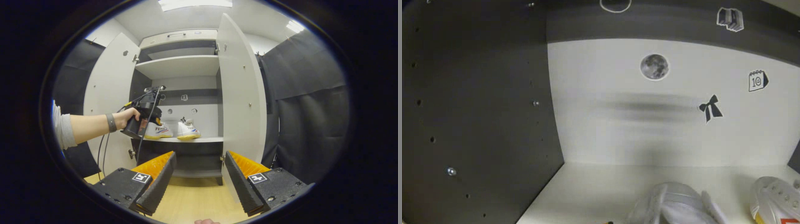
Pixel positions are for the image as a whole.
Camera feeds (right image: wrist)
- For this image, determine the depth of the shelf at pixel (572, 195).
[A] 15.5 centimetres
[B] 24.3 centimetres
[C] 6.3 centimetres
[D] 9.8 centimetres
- B
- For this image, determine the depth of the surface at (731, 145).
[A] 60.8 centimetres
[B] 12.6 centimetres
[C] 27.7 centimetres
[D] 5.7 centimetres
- C
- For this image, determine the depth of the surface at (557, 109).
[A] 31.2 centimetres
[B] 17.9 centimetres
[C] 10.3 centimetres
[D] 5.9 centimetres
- A
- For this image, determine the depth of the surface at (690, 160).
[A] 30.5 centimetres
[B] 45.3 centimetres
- A
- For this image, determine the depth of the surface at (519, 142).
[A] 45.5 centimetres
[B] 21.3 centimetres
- B
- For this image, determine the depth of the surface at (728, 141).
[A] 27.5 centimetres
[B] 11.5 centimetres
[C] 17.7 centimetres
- A
